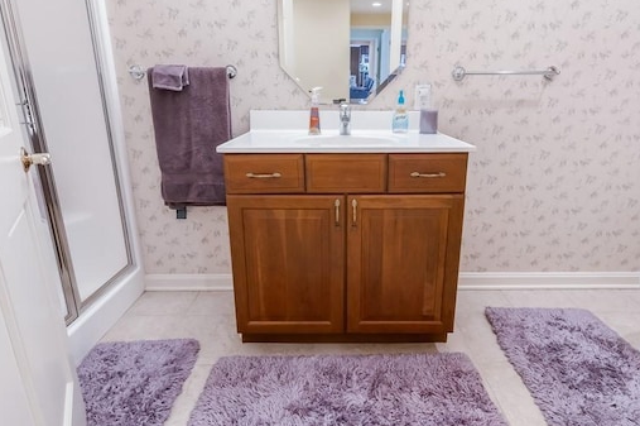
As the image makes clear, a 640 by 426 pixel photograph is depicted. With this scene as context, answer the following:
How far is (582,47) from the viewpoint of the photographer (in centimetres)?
171

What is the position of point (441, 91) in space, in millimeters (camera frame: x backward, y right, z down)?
(-1803, 566, -566)

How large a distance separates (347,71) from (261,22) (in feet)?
1.43

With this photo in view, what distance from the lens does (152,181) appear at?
6.57 ft

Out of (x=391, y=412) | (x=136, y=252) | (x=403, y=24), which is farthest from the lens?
(x=136, y=252)

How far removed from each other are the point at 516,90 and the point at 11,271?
1926 millimetres

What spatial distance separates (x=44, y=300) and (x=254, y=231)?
66cm

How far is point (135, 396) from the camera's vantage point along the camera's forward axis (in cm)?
144

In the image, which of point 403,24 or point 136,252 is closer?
point 403,24

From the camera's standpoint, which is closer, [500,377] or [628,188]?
[500,377]

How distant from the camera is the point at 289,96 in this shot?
1.84 meters

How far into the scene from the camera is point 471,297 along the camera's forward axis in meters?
2.03

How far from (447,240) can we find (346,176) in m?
0.45

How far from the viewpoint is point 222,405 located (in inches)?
54.9

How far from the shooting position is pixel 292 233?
58.4 inches

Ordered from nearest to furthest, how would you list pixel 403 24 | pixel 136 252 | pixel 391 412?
pixel 391 412
pixel 403 24
pixel 136 252

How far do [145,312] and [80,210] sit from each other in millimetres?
566

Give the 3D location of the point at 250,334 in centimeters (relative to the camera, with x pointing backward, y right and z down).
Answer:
(-169, -28, 50)

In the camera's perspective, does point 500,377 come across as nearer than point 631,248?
Yes

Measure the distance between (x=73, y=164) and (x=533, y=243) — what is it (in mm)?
2231

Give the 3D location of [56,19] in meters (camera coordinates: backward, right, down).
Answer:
(-1.61, -1.06, -0.78)

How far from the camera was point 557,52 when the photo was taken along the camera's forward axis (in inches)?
67.9

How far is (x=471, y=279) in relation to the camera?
82.3 inches
